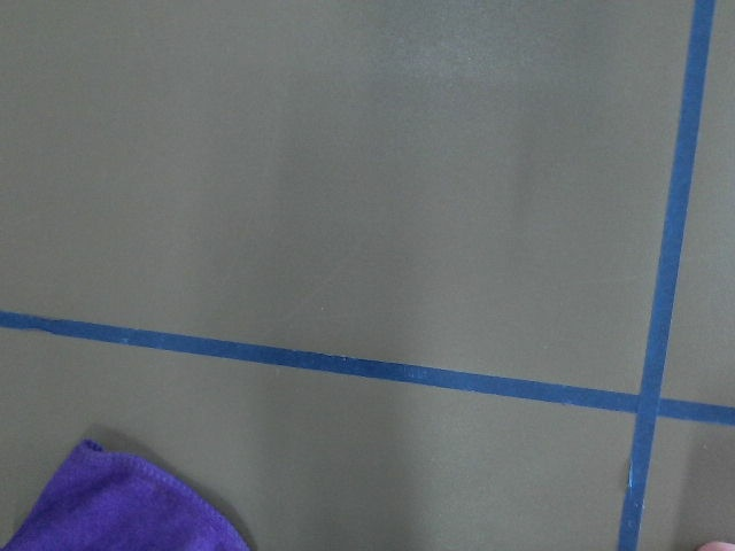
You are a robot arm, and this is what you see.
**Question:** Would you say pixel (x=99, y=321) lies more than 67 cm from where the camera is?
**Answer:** No.

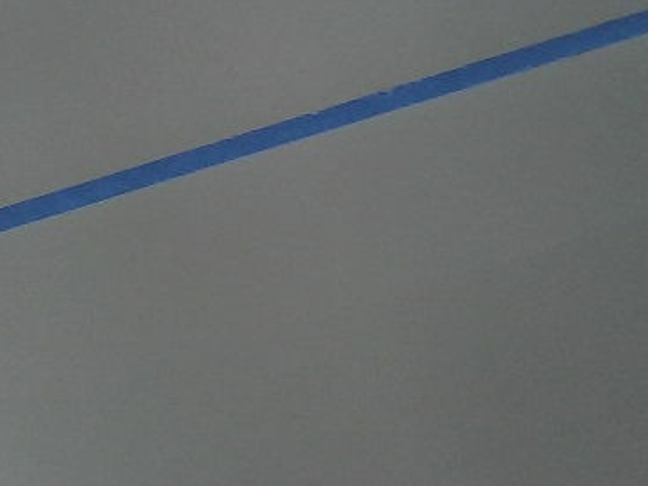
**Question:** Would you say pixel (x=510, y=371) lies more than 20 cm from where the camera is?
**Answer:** Yes.

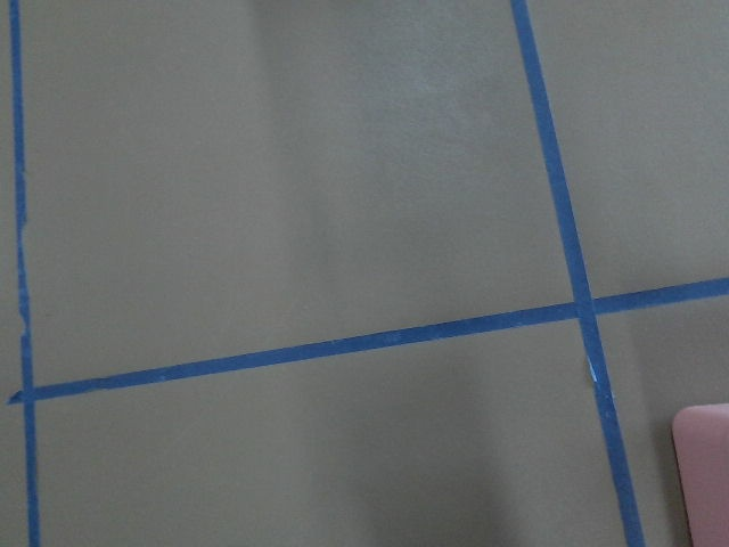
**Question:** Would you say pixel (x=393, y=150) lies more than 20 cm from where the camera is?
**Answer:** Yes.

